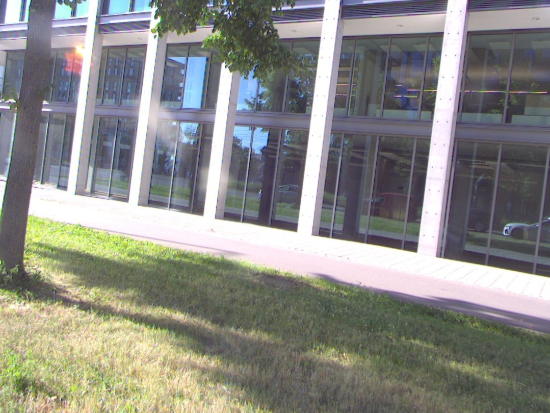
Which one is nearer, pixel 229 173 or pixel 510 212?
pixel 510 212

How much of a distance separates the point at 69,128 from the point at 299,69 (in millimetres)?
21568

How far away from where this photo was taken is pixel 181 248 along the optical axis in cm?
1061

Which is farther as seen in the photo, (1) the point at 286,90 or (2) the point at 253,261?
(1) the point at 286,90

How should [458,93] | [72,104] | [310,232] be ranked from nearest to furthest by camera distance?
[458,93] < [310,232] < [72,104]

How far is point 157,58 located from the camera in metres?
19.1

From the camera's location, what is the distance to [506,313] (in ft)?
26.0

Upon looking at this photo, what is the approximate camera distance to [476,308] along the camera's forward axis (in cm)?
799

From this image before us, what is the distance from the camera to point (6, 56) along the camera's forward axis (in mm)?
27564

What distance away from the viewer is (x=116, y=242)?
10.1 meters

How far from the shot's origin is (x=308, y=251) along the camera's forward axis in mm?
12178

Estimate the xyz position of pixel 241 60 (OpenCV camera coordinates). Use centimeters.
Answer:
(-45, -186, 661)

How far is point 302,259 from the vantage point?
10849 mm

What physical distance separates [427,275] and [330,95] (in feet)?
22.7

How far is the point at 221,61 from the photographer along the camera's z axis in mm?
7189

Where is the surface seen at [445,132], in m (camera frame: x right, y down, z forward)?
(4.59, -1.91, 13.47)

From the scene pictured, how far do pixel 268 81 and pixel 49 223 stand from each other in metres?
7.26

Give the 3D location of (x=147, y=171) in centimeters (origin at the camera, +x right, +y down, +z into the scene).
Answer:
(-495, -130, 1944)

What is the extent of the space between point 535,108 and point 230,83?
14.5 metres

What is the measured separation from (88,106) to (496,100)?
20.0 meters

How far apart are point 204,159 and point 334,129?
7.34 m

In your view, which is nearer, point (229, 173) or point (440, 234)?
point (440, 234)

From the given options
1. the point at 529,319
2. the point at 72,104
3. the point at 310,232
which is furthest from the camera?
the point at 72,104
